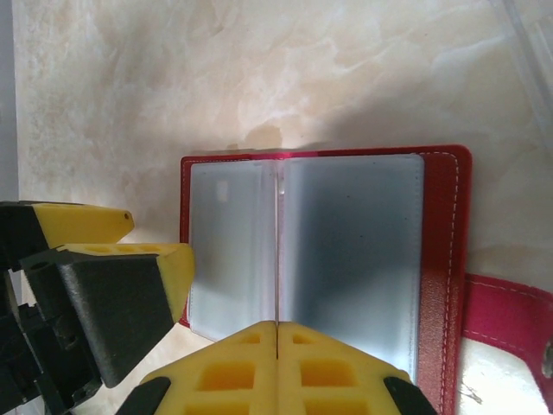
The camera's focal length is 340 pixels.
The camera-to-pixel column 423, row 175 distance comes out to 11.5 centimetres.
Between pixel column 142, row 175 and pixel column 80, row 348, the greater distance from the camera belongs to pixel column 142, row 175.
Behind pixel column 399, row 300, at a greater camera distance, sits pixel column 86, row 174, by 20.6 centimetres.
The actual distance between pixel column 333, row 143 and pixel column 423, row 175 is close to 4.2 centimetres.
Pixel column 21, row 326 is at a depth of 12.6 centimetres.
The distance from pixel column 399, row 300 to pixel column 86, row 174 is 31.5 centimetres.
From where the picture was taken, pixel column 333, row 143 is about 14.3 centimetres away.
